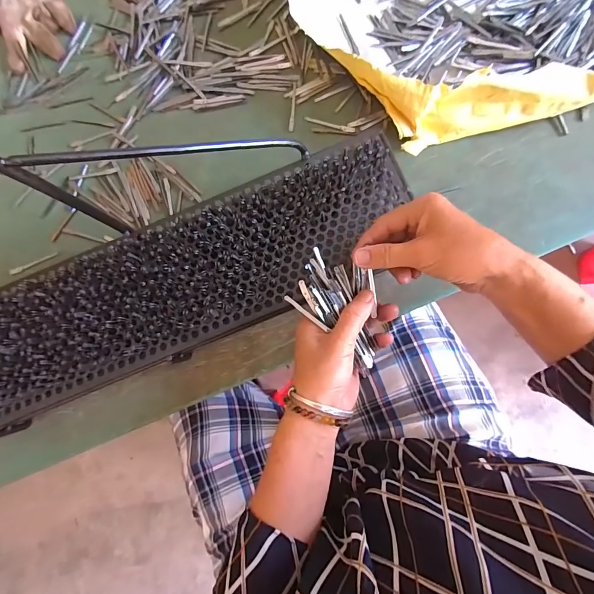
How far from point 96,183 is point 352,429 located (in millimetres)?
464

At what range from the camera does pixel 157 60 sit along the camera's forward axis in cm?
47.3

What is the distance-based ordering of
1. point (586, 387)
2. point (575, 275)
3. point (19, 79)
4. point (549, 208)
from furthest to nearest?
point (575, 275) > point (19, 79) > point (549, 208) > point (586, 387)

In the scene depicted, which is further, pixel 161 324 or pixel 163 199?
pixel 163 199

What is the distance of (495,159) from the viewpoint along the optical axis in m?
0.425

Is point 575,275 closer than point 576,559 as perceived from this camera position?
No

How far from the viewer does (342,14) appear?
17.57 inches

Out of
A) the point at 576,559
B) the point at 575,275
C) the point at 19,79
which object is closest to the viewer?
the point at 576,559

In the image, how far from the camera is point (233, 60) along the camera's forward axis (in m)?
0.467

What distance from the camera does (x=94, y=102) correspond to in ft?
1.589

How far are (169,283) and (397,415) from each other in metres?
0.306

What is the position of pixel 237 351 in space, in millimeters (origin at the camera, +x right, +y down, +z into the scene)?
(-71, 64, 427)

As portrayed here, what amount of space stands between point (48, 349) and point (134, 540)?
3.124 ft

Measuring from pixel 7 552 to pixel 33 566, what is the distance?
0.340ft

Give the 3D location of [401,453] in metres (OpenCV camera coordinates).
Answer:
(0.110, 0.164, 0.378)

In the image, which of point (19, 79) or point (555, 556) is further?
point (19, 79)

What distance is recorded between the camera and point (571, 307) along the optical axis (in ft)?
0.851

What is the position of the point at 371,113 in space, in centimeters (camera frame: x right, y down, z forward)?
(9.6, -23.8, 44.2)

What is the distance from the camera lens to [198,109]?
0.467 metres

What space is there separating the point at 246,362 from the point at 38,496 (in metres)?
1.141

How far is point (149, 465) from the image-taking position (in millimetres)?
1041

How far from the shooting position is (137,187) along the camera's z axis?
46.3 cm

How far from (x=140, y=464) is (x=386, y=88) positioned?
1117 mm
